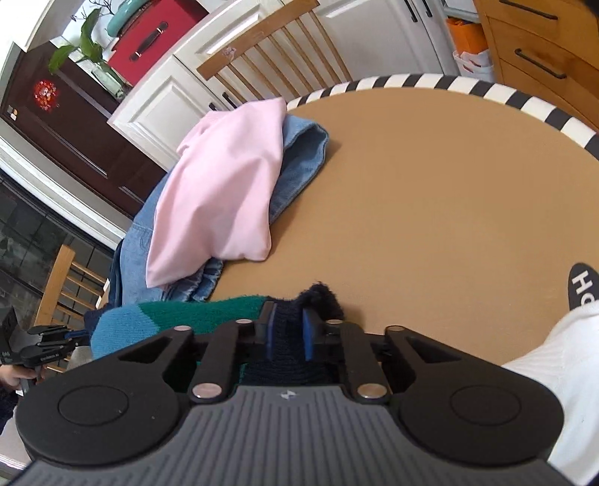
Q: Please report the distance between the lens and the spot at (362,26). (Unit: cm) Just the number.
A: 75.0
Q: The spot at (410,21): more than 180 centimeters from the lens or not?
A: no
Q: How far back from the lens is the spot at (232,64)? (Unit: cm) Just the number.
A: 79.2
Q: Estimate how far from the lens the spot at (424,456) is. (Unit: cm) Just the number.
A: 3.6
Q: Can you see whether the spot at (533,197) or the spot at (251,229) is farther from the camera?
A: spot at (251,229)
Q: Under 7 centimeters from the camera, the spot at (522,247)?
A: no
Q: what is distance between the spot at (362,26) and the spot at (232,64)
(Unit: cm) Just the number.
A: 49.1
